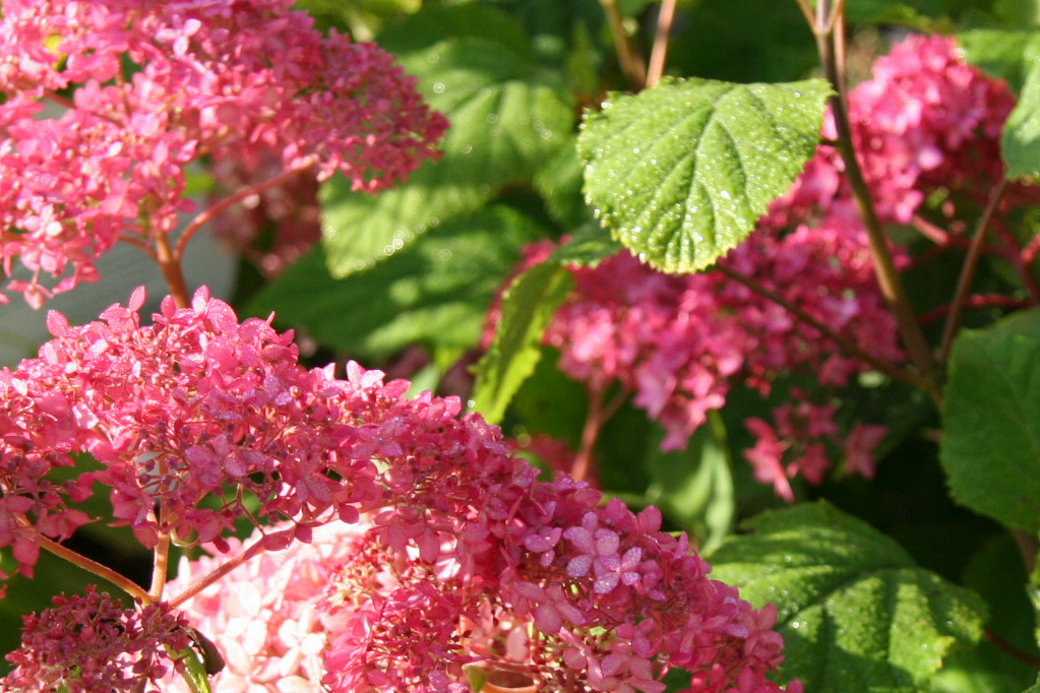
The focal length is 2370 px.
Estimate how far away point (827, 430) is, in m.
0.710
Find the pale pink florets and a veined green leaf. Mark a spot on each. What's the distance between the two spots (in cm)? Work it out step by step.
Pale pink florets: pixel (546, 655), depth ~ 50.7 cm
Veined green leaf: pixel (695, 164), depth ~ 59.1 cm
Difference in the image plane ~ 12.2 cm
Depth difference = 59.1 - 50.7 = 8.4 cm
Total distance = sqrt(difference in the image plane**2 + depth difference**2) = sqrt(12.2**2 + 8.4**2) = 14.8 cm
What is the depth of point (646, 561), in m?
0.499
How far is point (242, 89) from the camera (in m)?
0.602
